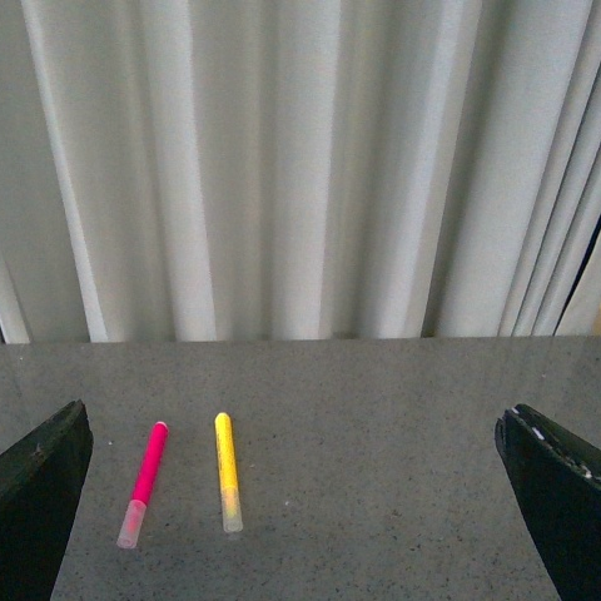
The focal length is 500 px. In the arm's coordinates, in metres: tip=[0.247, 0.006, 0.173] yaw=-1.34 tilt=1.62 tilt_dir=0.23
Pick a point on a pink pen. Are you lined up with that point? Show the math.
Pink pen: at (147, 481)
Spot straight below the gripper: below the image
Error right in the image ≈ -0.105 m
Error up in the image ≈ 0.247 m
Image right, in the arm's axes = (cos(yaw), sin(yaw)) = (cos(-1.34), sin(-1.34)) = (0.229, -0.973)
Image up, in the arm's axes = (-sin(yaw), cos(yaw)) = (0.973, 0.229)
Move = error right × image right + error up × image up = -0.105 × (0.229, -0.973) + 0.247 × (0.973, 0.229) = (0.216, 0.159) m
Goal = tip + move = (0.247, 0.006) + (0.216, 0.159) = (0.463, 0.165) m
Length of the move = √(0.216² + 0.159²) = 0.268 m
Lined up (within 0.02 m)? 0.268 ≥ 0.02, so no
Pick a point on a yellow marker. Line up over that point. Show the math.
Yellow marker: at (227, 481)
Spot straight below the gripper: below the image
Error right in the image ≈ -0.033 m
Error up in the image ≈ 0.245 m
Image right, in the arm's axes = (cos(yaw), sin(yaw)) = (cos(-1.34), sin(-1.34)) = (0.229, -0.973)
Image up, in the arm's axes = (-sin(yaw), cos(yaw)) = (0.973, 0.229)
Move = error right × image right + error up × image up = -0.033 × (0.229, -0.973) + 0.245 × (0.973, 0.229) = (0.231, 0.088) m
Goal = tip + move = (0.247, 0.006) + (0.231, 0.088) = (0.478, 0.094) m
Length of the move = √(0.231² + 0.088²) = 0.247 m
Lined up already (within 0.02 m)? 0.247 ≥ 0.02, so no
